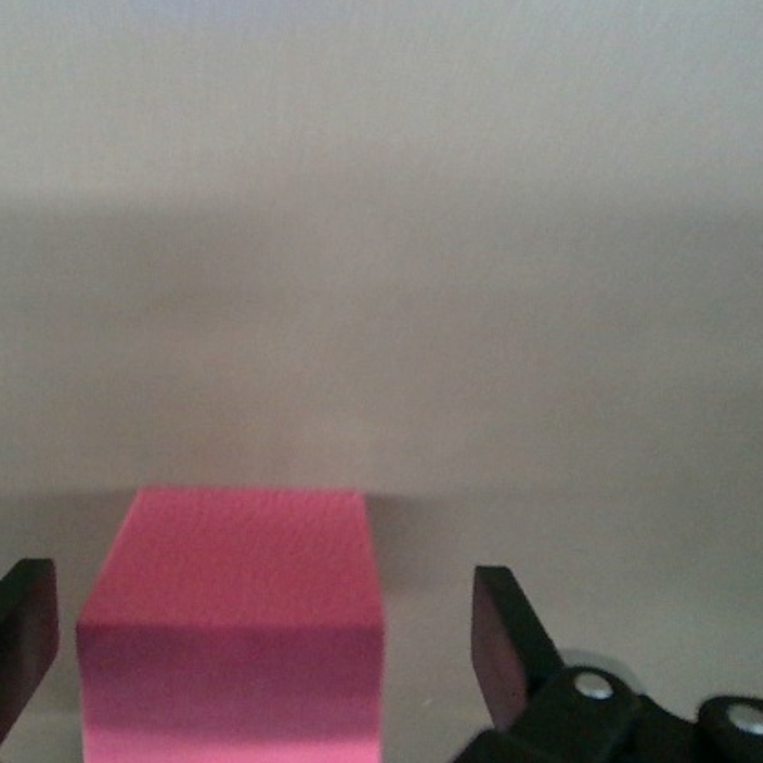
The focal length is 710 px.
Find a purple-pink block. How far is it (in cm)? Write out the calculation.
Location: (232, 608)
Opposite edges: (79, 625), (382, 625)
Apparent size = 382 − 79 = 303 px
Real size ≈ 5.5 cm
Distance from the camera = focal length × real size ÷ apparent size = 710 × 5.5 ÷ 303 = 12.9 cm
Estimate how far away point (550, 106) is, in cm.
15.6
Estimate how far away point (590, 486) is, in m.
0.19
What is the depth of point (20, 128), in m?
0.15
